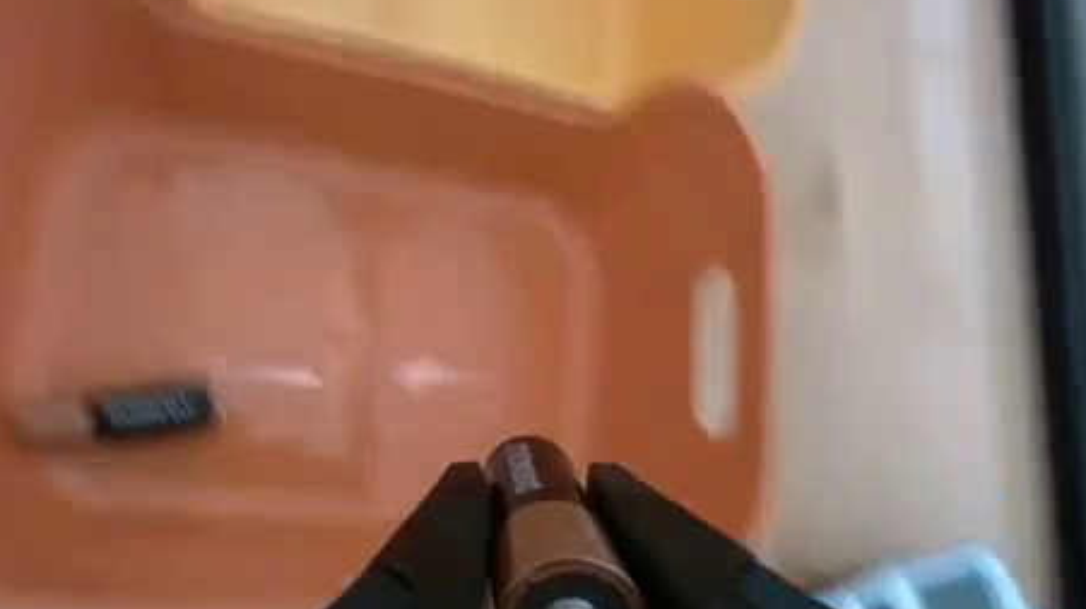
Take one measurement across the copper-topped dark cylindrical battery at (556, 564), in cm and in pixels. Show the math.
Actual size ≈ 1.1 cm
Edge pixels: (497, 569), (619, 560)
Size in the image = √((619 − 497)² + (569 − 560)²) = 122 px
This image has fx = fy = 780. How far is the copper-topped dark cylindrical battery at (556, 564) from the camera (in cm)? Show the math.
Depth = focal length × actual size ÷ size in the image = 780 × 1.1 ÷ 122 = 7.0 cm
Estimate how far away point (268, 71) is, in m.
0.20
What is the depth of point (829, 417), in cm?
30.5
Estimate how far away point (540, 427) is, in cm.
25.7
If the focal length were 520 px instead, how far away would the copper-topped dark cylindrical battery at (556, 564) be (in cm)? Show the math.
Depth = focal length × actual size ÷ size in the image = 520 × 1.1 ÷ 122 = 4.7 cm
